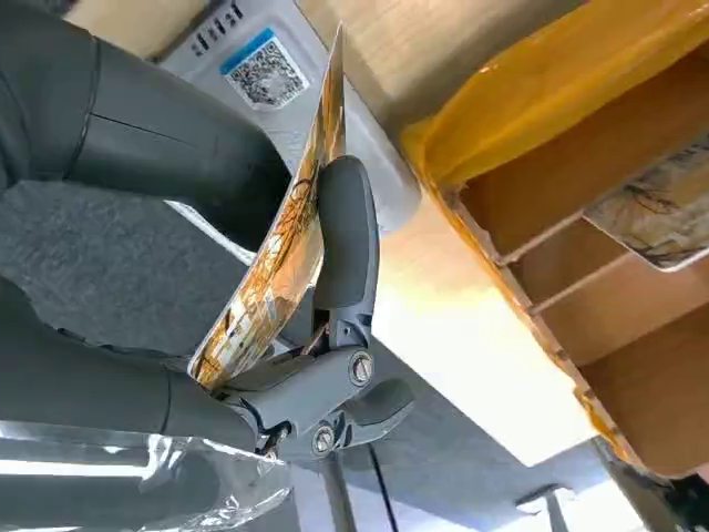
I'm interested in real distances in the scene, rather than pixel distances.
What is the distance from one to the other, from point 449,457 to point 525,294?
2.442 metres

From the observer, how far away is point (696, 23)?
0.507 ft

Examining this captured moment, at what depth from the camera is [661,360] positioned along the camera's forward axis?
244 mm

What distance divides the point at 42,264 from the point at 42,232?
98 mm

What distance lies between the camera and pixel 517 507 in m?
3.247

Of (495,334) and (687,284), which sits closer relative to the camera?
(687,284)

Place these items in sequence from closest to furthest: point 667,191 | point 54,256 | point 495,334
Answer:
point 667,191
point 495,334
point 54,256

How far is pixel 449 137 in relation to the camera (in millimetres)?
185

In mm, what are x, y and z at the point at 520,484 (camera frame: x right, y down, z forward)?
(989, 1318, 2959)

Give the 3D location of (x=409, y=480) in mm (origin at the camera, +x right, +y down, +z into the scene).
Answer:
(279, 1109, 2498)

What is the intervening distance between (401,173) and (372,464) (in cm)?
224.8

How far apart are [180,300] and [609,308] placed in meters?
1.142

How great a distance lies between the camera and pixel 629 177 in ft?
0.551

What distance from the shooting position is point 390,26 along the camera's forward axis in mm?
190

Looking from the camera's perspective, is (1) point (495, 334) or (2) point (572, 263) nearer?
(2) point (572, 263)

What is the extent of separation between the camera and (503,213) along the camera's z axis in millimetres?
190

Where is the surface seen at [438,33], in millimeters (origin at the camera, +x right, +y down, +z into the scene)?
(33, -94, 197)

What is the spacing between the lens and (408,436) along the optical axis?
2134 millimetres

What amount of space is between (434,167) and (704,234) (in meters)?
0.086

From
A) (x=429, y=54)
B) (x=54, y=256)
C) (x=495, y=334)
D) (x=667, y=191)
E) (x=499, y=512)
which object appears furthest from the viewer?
(x=499, y=512)

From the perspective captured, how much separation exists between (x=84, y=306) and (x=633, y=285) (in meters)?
1.216

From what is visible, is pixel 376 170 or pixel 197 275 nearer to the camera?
pixel 376 170

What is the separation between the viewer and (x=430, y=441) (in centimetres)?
224.0
